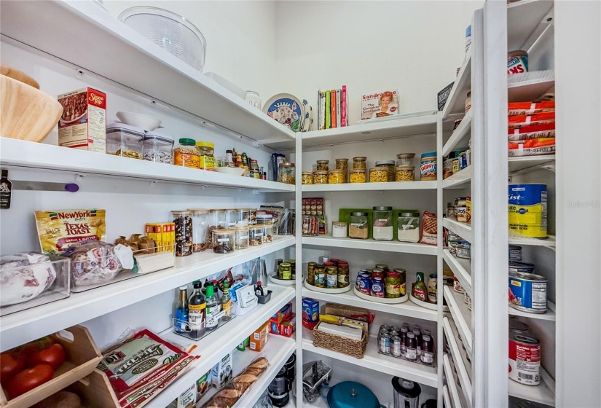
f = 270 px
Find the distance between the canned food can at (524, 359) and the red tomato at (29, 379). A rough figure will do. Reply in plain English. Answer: The direct distance between the canned food can at (524, 359) and the red tomato at (29, 379) works out to 100 centimetres.
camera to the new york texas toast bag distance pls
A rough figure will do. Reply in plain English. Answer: The range from the camera to the new york texas toast bag is 60 centimetres.
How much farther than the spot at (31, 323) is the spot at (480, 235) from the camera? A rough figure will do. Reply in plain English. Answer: The camera's distance to the spot at (480, 235) is greater than its distance to the spot at (31, 323) by 18 centimetres.
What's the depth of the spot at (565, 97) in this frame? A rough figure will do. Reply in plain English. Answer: The photo places the spot at (565, 97) at a depth of 57 centimetres.
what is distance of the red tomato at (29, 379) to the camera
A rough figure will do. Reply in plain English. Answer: The red tomato at (29, 379) lies at roughly 48 centimetres from the camera.
